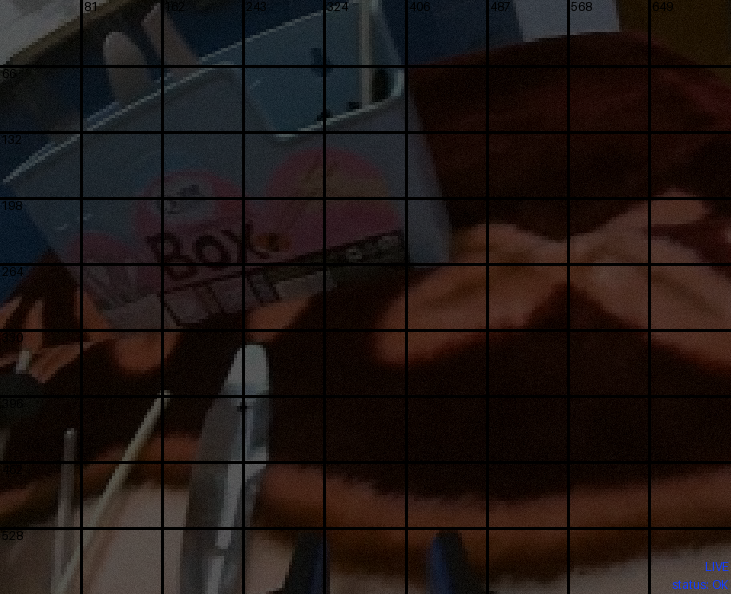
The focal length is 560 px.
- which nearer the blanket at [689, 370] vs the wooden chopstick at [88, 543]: the blanket
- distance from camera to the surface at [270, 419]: 18.5 centimeters
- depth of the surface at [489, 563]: 11.9 centimeters
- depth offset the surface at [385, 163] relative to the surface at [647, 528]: 10.0 centimeters
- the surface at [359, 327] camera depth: 20.9 centimeters
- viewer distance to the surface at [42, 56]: 61.8 centimeters
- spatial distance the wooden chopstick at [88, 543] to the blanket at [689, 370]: 20.6 centimeters
